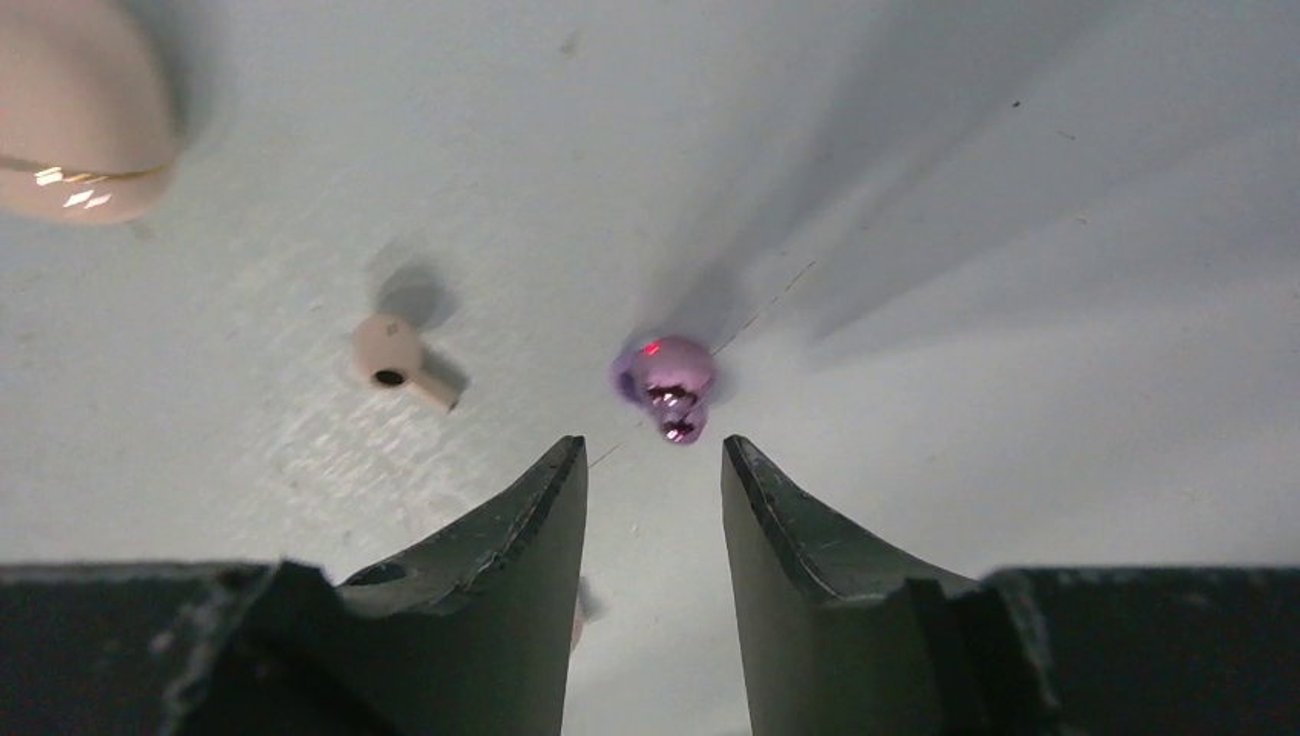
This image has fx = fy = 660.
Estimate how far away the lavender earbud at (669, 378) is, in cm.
17.0
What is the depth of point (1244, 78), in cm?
11.5
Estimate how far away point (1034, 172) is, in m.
0.127
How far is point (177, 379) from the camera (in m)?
0.174
